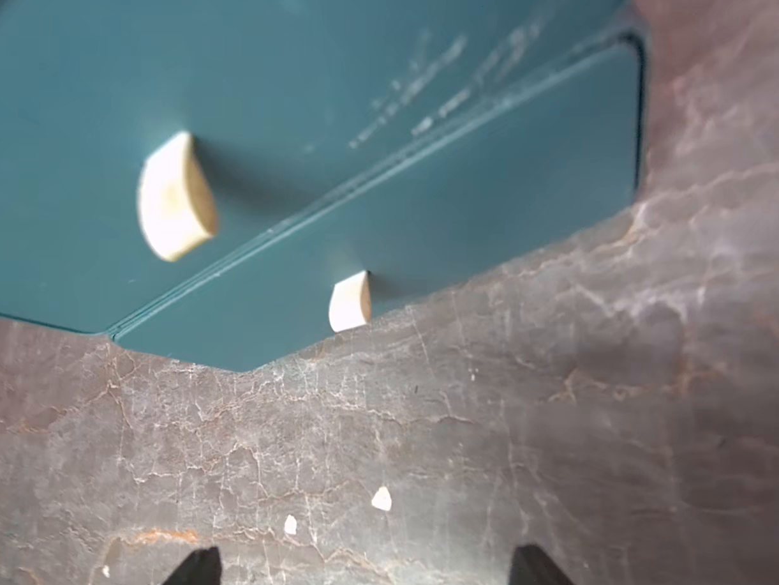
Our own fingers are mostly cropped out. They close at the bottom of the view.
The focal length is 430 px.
How far left or right of the fingertips is the pale handle seen at [178, 195] (inches)? Answer in JSON. Count left as positive.
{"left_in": 1.5}
How far forward of the tool tip is the pale handle seen at [178, 195], along the tool axis (inches)? Answer in JSON.
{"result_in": 1.0}
